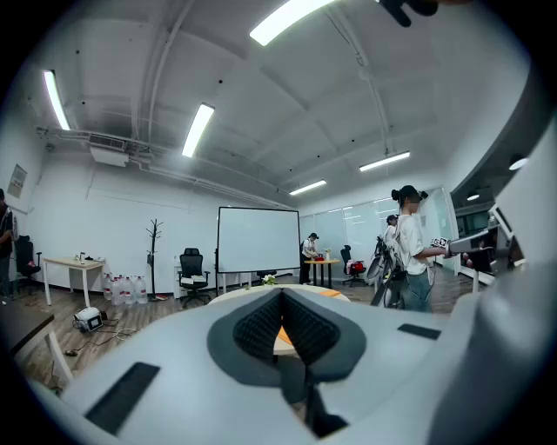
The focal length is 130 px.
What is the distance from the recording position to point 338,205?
4.151m

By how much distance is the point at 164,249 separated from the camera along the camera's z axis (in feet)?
7.801

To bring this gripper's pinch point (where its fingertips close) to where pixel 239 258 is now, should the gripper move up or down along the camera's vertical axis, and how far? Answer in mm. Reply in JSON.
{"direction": "down", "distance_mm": 407}

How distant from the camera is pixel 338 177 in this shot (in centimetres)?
418.2

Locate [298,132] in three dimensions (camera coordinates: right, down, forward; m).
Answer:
(0.485, -2.163, 2.686)

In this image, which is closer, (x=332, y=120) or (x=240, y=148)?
(x=332, y=120)

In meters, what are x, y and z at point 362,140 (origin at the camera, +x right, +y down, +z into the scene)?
(2.126, -2.127, 2.634)

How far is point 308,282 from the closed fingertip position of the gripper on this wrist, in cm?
414.8

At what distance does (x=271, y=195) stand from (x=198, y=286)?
12.778 feet

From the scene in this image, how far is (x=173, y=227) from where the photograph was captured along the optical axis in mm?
2637

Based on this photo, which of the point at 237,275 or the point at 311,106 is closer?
the point at 311,106

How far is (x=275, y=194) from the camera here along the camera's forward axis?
5.100 meters

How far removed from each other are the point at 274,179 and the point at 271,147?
168.4cm

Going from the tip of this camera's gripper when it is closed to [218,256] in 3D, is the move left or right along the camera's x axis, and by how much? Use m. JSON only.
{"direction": "left", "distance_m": 0.793}

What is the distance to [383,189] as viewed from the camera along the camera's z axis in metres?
3.136

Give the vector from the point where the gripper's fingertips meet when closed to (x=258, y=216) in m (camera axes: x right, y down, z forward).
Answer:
(-0.299, -0.158, 1.742)

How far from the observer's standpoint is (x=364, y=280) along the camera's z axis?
3.162m

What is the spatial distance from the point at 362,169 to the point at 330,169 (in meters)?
1.452

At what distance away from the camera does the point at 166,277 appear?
2270 millimetres

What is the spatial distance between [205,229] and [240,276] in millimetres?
1734

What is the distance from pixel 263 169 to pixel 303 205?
2106 mm

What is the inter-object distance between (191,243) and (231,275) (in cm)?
145.5

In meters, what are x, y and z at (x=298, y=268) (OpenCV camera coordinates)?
(0.301, 0.673, 1.923)

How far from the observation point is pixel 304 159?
3.684 m

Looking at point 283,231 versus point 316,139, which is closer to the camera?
point 283,231

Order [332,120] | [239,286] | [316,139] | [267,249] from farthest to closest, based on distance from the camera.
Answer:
[239,286], [316,139], [332,120], [267,249]

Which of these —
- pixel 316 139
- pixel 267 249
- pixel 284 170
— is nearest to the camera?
pixel 267 249
